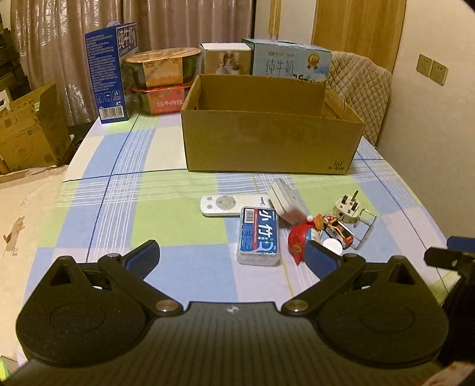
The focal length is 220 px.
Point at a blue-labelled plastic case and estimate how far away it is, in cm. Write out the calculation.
Pixel: (258, 236)
Opposite edges: (239, 235), (278, 237)
Size in the image = √((278 − 239)² + (237 − 235)²) = 39 px
True size ≈ 5.2 cm
Distance from the camera = focal length × true size ÷ size in the image = 220 × 5.2 ÷ 39 = 29.3 cm
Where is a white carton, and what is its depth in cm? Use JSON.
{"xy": [225, 58], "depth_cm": 52.5}
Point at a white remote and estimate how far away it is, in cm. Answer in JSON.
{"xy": [228, 205], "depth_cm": 34.8}
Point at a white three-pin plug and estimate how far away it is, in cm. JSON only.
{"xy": [346, 206], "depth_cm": 34.4}
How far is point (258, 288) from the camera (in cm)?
26.3
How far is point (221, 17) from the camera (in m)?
1.14
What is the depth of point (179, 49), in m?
0.52
